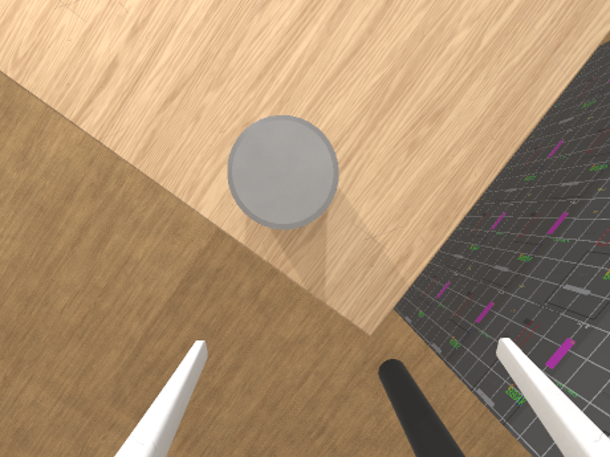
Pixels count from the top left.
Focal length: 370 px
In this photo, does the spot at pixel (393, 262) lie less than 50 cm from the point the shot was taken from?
Yes
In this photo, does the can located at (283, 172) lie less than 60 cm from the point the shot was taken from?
Yes
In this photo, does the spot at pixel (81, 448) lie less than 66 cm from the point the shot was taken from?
No
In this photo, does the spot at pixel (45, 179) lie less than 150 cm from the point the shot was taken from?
Yes
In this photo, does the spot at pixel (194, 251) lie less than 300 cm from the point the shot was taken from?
Yes
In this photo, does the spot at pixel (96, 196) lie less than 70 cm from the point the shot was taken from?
No
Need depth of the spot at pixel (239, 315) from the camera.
111.3 cm
